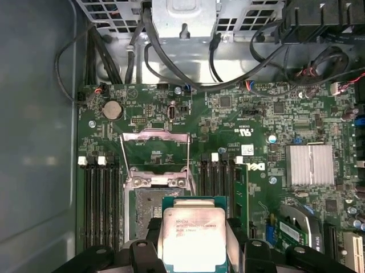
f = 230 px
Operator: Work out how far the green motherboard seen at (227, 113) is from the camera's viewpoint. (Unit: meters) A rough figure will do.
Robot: 0.25 meters
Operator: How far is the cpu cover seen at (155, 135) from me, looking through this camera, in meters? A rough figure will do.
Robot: 0.24 meters
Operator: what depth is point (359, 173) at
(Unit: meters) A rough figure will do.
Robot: 0.24 meters
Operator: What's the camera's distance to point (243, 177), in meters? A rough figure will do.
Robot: 0.21 meters
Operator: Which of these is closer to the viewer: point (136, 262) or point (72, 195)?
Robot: Point (136, 262)
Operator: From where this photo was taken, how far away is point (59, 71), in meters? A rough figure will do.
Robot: 0.22 meters
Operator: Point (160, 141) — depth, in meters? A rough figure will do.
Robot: 0.25 meters
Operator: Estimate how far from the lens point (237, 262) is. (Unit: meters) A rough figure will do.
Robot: 0.12 meters
